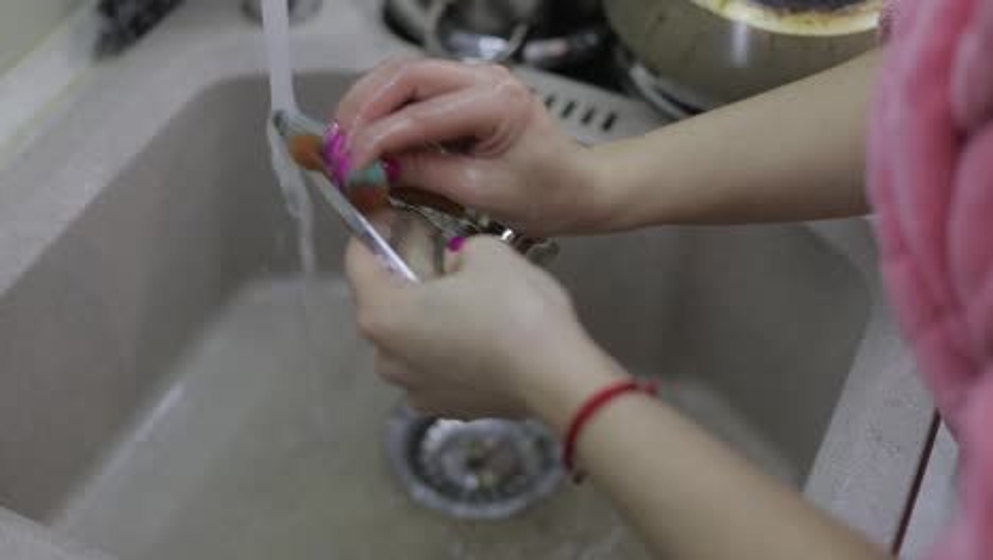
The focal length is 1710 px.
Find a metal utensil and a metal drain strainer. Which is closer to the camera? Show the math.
Metal utensil: pixel (342, 202), depth: about 91.9 cm
Metal drain strainer: pixel (474, 463), depth: about 119.5 cm
Comparison: 91.9 < 119.5
Closer: metal utensil
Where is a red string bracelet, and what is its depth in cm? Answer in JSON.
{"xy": [593, 410], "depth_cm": 76.0}
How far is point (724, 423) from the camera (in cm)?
120.8
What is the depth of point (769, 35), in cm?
106.0
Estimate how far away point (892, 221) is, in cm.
72.8
